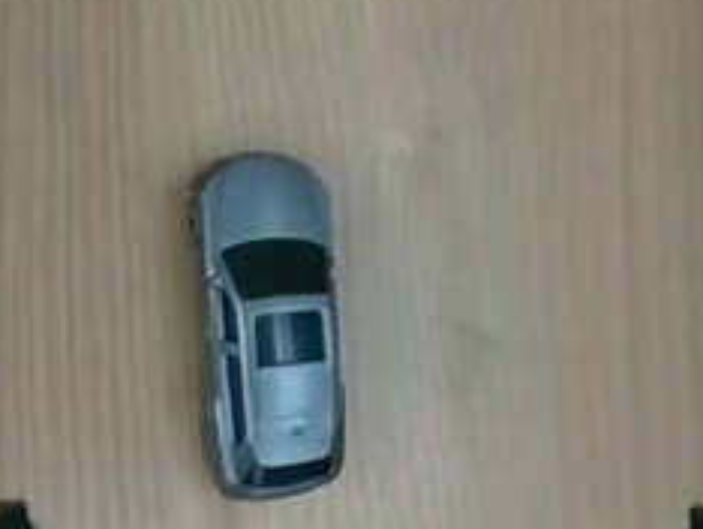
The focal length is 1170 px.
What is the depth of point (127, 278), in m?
0.233
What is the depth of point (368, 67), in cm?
25.7
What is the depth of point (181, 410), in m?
0.237
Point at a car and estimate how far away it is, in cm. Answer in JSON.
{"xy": [271, 416], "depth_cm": 22.3}
